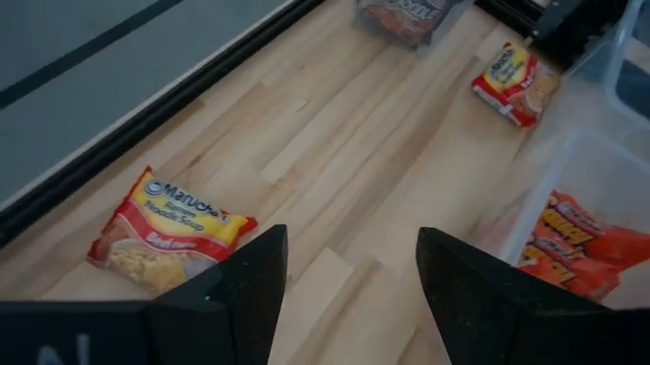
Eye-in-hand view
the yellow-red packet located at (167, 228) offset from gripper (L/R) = left: 169 mm
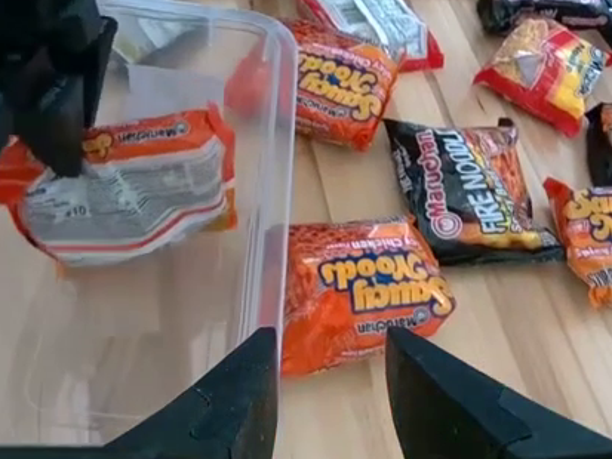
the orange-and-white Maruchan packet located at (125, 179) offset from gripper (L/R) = left: 101 mm
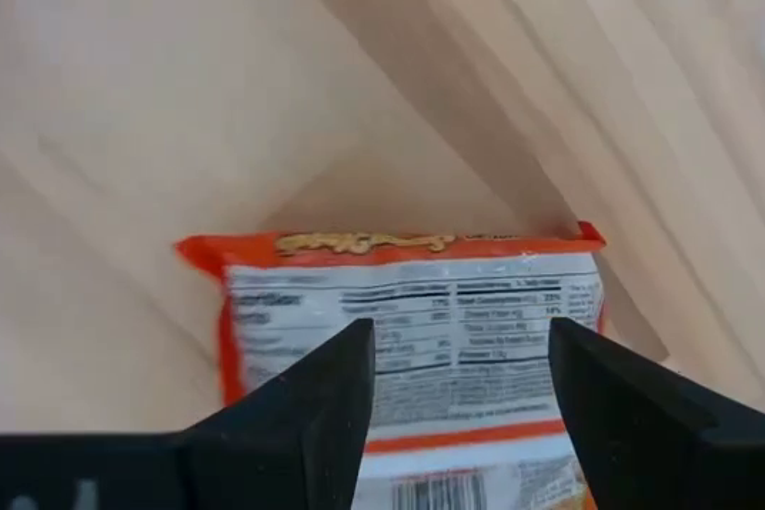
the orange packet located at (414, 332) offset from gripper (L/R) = left: 13 mm
